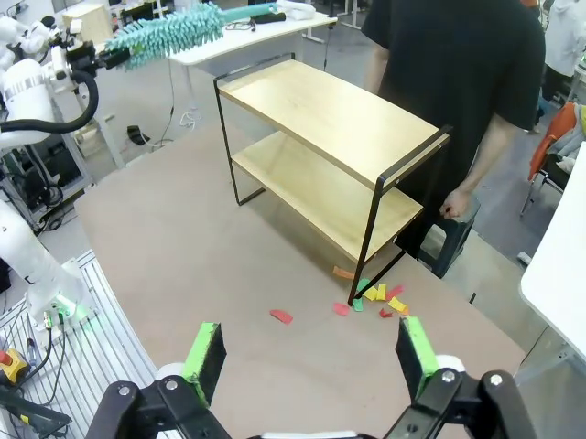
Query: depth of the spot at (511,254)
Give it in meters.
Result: About 1.778 m.
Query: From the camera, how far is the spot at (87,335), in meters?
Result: Its depth is about 0.770 m.
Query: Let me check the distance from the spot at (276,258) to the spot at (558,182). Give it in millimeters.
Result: Roughly 2053 mm.
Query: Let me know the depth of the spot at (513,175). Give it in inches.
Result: It's about 88.0 in away.
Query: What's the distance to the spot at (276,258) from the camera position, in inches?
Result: Its depth is about 30.1 in.
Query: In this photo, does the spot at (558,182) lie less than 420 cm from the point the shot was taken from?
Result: Yes.
